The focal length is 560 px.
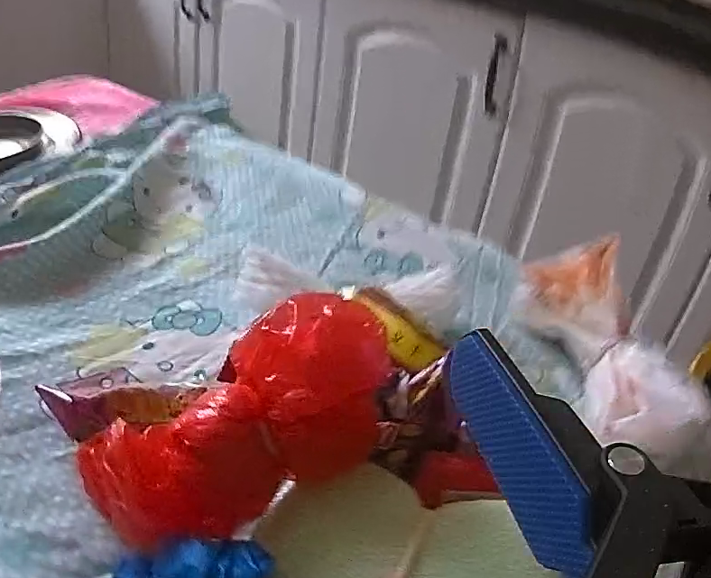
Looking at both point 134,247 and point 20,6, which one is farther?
point 20,6

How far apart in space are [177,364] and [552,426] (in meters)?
0.243

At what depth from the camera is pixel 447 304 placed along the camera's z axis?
334 mm

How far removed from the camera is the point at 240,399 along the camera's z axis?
203 mm

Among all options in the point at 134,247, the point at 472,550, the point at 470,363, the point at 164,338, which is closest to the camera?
the point at 470,363

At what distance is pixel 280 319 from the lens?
216 mm

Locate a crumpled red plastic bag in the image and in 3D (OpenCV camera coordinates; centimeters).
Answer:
(291, 414), at (-2.2, 4.7, 20.3)

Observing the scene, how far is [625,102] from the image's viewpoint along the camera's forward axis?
2.334ft

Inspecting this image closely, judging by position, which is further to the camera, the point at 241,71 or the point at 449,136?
the point at 241,71

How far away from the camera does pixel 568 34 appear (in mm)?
715

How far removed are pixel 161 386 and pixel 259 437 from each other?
0.094 metres

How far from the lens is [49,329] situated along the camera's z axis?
0.286 metres

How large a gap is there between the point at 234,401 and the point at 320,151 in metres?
0.976

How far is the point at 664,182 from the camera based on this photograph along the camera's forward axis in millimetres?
723

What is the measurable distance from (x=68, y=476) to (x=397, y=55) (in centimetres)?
87.0

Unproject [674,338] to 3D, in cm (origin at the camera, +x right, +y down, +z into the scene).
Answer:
(52.7, 10.1, 80.2)

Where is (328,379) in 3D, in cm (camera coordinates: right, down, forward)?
(-0.9, 3.4, 20.9)

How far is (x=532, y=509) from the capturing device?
0.084m
